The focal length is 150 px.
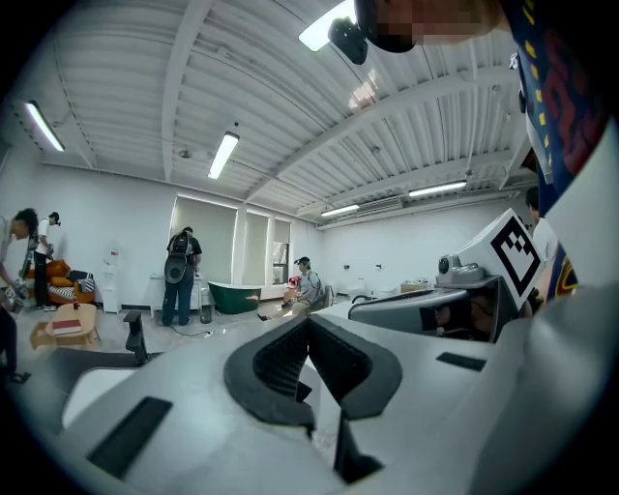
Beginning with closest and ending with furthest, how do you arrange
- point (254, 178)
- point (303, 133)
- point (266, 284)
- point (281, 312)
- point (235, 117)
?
point (235, 117) → point (303, 133) → point (281, 312) → point (254, 178) → point (266, 284)

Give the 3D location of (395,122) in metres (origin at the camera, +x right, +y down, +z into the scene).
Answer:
(1.190, -1.657, 1.440)

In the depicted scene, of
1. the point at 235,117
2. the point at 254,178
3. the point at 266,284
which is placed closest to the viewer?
the point at 235,117

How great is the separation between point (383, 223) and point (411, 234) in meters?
0.929

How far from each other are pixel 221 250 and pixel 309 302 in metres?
2.551

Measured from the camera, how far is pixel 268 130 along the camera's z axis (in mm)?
1716

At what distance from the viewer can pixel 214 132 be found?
1610 millimetres

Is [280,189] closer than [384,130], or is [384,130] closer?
[384,130]

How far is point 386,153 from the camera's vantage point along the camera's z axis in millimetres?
2083

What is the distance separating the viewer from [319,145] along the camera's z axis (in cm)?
184.9

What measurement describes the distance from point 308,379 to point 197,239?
357.2 cm

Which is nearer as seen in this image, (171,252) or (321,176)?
(171,252)

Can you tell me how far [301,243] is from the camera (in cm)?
527.2

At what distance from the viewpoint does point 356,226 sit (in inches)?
195.99

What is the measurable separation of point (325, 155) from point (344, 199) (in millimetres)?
1493

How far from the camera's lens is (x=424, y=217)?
11.410ft

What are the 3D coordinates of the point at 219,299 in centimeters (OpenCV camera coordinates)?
(-185.9, 115.7, 272.8)

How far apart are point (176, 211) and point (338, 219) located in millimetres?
4868

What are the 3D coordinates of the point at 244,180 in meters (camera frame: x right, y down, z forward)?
(-1.424, -1.477, 3.027)

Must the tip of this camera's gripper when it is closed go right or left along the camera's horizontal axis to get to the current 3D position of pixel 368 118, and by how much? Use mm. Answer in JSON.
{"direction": "right", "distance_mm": 720}

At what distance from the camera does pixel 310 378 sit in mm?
655

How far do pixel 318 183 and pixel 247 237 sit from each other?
2.394 meters

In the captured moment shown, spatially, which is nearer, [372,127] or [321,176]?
[372,127]

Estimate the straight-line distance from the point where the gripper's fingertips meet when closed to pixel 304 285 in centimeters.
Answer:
249.6

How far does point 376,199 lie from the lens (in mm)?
3852

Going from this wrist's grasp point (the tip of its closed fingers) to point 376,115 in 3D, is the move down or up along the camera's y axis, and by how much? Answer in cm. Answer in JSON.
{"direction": "up", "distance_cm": 154.5}

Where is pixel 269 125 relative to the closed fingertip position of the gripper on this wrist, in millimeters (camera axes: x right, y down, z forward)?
(-517, -1689, 1521)
